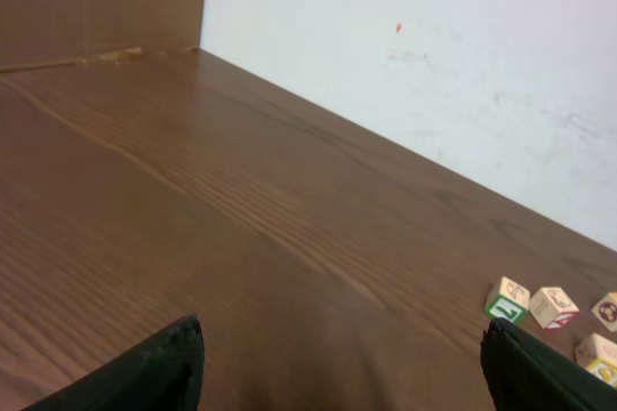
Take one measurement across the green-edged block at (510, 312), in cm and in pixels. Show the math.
True size ~ 3.1 cm
Opposite edges: (492, 304), (521, 318)
Size in the image = sqrt((521 - 492)**2 + (318 - 304)**2) = 32 px
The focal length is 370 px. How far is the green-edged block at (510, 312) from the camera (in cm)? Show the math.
Depth = focal length * true size / size in the image = 370 * 3.1 / 32 = 35.8 cm
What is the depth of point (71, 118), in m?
0.410
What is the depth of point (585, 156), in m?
0.518
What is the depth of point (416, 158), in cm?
60.5
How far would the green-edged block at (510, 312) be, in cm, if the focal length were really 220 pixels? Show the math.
Depth = focal length * true size / size in the image = 220 * 3.1 / 32 = 21.3 cm
